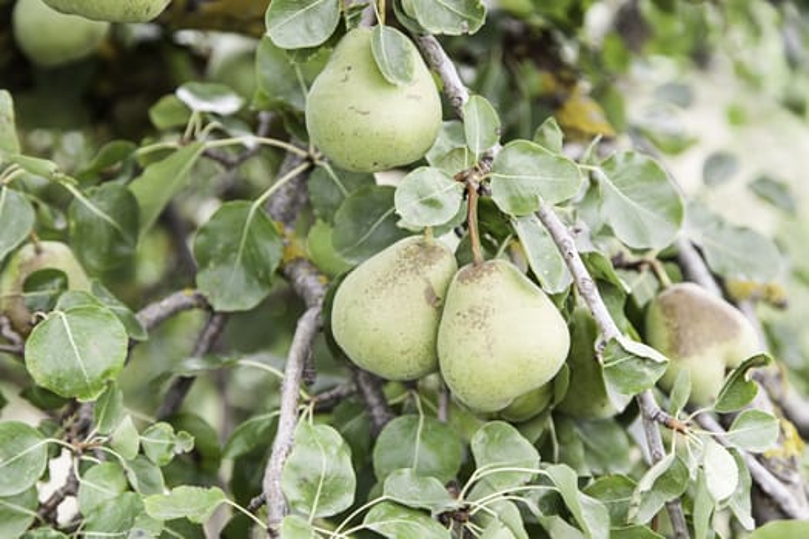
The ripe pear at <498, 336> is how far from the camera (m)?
0.790m
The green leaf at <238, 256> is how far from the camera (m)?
0.991m
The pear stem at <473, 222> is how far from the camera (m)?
0.801m
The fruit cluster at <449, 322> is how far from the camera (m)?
0.800m
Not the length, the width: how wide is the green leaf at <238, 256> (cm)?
5.0cm
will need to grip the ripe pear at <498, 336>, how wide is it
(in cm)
7.0cm
